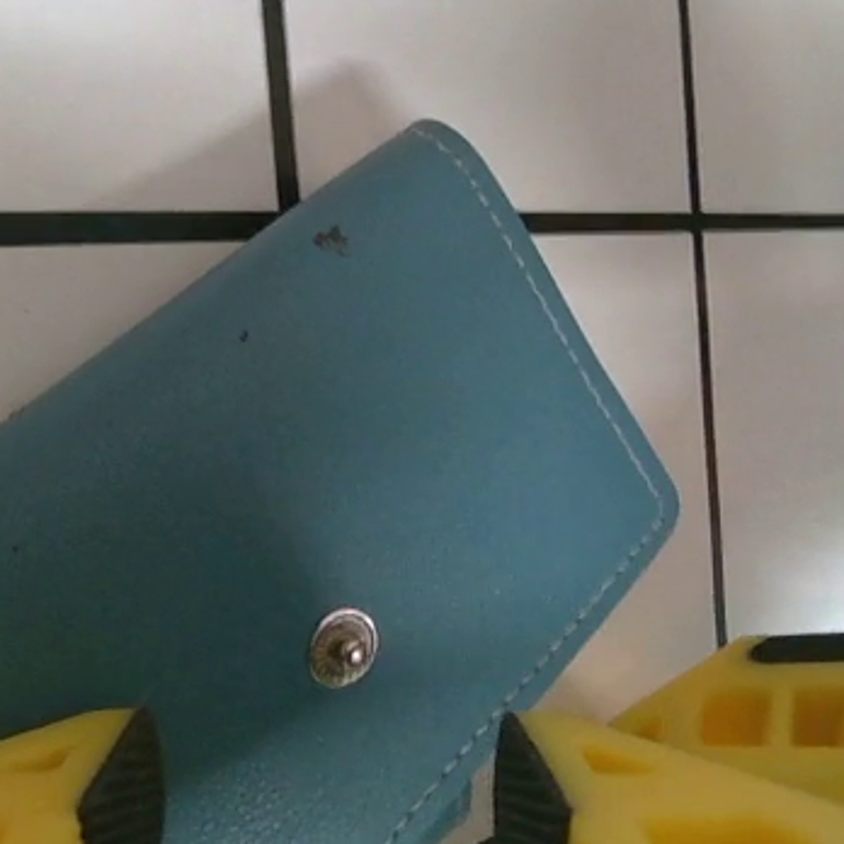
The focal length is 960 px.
Q: What's the gripper-frame vertical offset between the gripper's line and the dark-teal card holder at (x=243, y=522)?
A: Up by 17 millimeters
Q: What's the gripper-frame vertical offset between the gripper's line and the silver snap stud?
A: Up by 2 millimeters
Q: find the forward offset of the dark-teal card holder from the fingertips along the gripper's pointing direction
A: 16 millimeters
